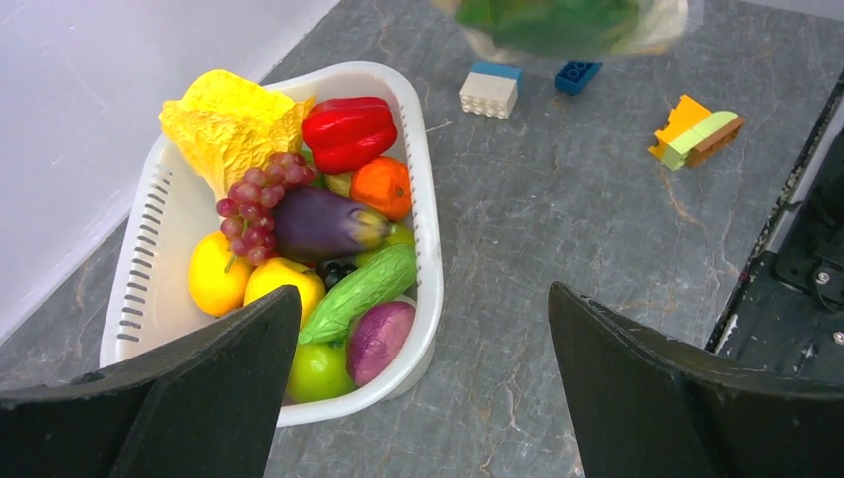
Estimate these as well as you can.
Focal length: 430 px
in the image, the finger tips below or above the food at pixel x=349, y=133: below
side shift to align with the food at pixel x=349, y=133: 7.3 centimeters left
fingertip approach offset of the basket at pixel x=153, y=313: 11.7 centimeters
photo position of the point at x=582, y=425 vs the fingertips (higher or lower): lower
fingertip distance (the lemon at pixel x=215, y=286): 33.6 centimeters
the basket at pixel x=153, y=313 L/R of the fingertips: left
